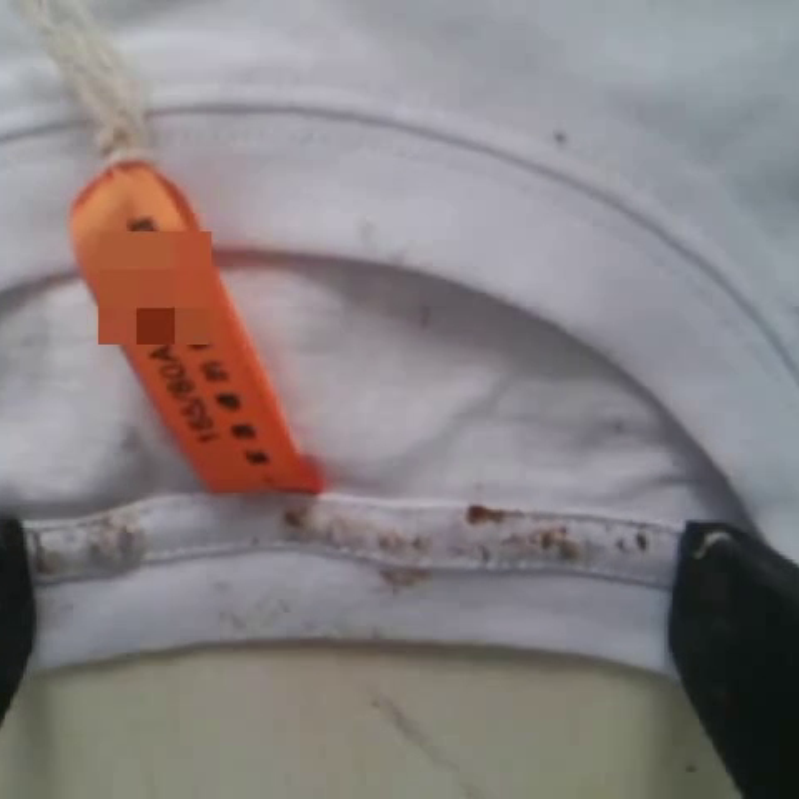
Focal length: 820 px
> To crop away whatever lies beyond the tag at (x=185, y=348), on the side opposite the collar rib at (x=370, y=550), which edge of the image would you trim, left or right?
Left.
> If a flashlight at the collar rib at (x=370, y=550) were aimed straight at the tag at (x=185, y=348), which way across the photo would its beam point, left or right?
Left.
